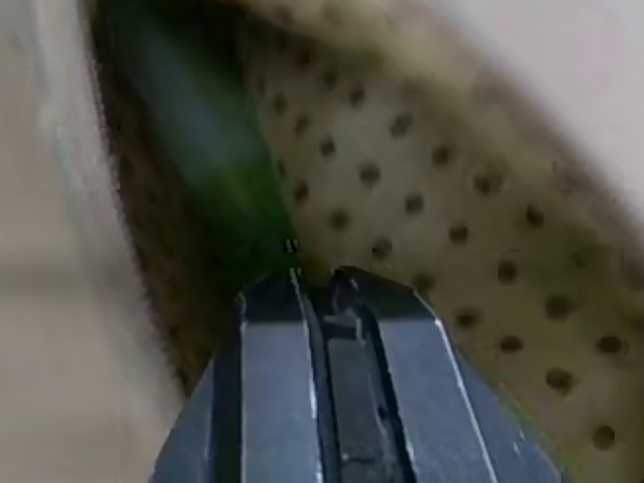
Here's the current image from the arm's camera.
Q1. Distance from camera to the surface at (225, 273): does it exceed 270 mm? (yes/no)
A1. No

Q2. Guess how far the green highlighter at pixel (197, 123) is from the lens. [mm] Roughly is fine. Use a full sentence.
A2. From where the picture was taken, the green highlighter at pixel (197, 123) is about 116 mm away.

Q3. Does the camera see the surface at (605, 407) at a greater distance than the surface at (258, 66)? (yes/no)
A3. No

Q4. What is the distance between the camera and the surface at (467, 399)? [mm] Roughly is fine. Use a full sentence.
A4. The depth of the surface at (467, 399) is 69 mm.

Q5. Depth comparison between the surface at (503, 263) and the surface at (451, 347): which is farther? Use a full sentence.
A5. From the camera's viewpoint, the farther of the surface at (503, 263) and the surface at (451, 347) is the surface at (503, 263).

Q6. Distance of the surface at (144, 73) from the lens? [mm] Roughly is fine. Use a full sentence.
A6. The surface at (144, 73) lies at roughly 116 mm from the camera.

